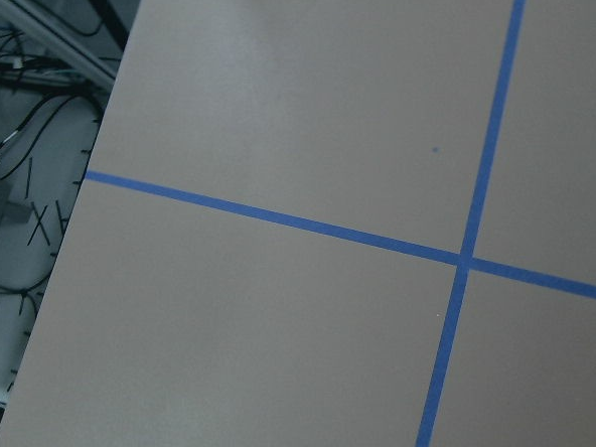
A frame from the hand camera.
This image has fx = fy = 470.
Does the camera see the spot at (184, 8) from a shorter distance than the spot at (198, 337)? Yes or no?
no
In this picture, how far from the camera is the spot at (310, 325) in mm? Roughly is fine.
410 mm
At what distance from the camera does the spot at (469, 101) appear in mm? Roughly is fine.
408 mm
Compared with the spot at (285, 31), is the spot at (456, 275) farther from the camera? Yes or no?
no
